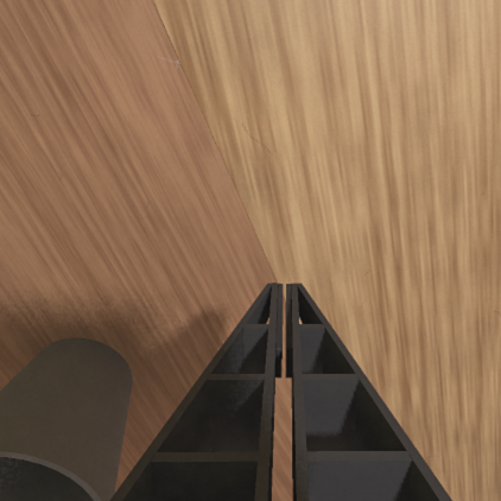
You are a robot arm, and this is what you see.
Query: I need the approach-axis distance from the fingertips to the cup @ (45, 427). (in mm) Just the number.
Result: 28
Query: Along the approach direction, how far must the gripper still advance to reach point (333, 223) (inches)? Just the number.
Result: 4.1
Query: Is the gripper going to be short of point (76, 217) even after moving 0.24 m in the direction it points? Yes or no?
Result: No
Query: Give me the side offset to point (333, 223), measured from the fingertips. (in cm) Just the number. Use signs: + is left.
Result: -2.5
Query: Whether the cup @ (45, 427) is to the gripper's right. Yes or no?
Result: No
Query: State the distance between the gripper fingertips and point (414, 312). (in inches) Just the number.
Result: 6.0
